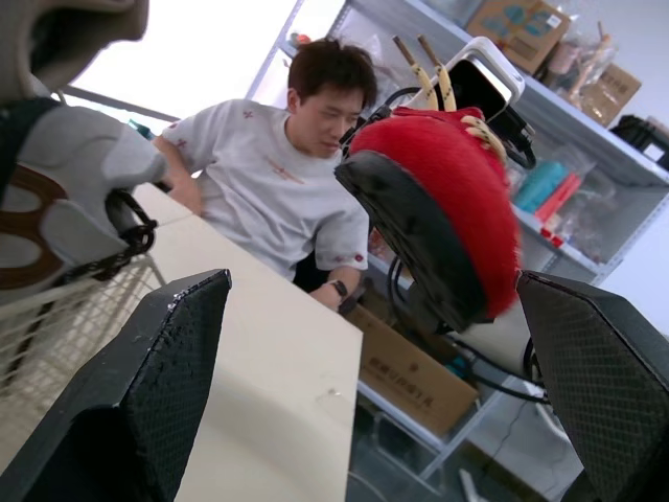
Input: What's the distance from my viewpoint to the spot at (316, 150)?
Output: 95.1 centimeters
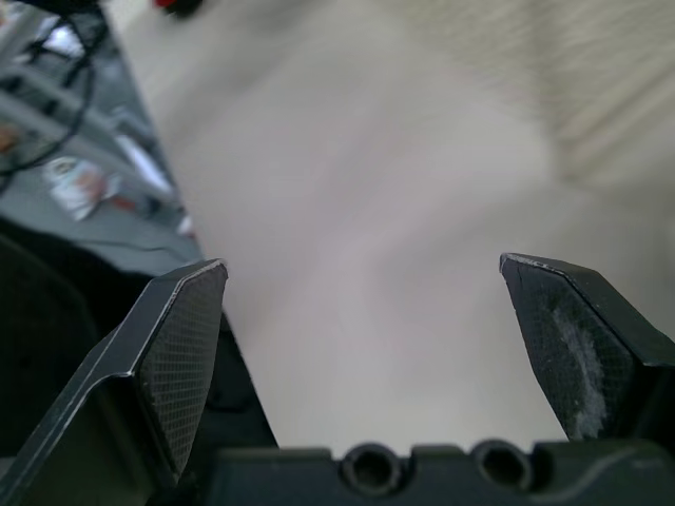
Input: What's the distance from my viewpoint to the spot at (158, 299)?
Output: 7.3 centimeters
